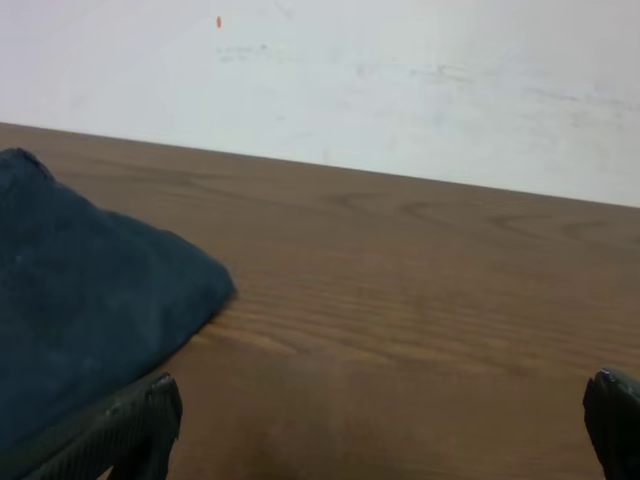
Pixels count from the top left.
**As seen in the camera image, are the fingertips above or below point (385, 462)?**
Above

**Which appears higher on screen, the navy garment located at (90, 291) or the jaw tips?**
The navy garment located at (90, 291)

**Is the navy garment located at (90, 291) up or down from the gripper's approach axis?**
Down

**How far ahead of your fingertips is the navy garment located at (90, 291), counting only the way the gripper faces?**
0.168 meters

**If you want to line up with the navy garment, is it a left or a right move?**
Left

